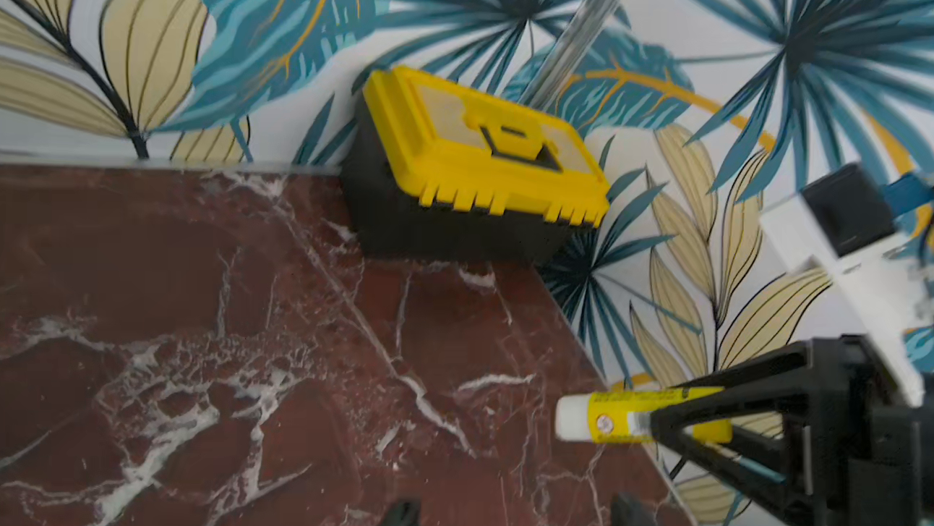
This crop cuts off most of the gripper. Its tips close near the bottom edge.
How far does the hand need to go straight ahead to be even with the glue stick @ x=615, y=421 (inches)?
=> 5 inches
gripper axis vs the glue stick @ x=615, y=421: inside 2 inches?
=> no
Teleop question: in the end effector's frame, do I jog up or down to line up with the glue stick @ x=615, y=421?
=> down
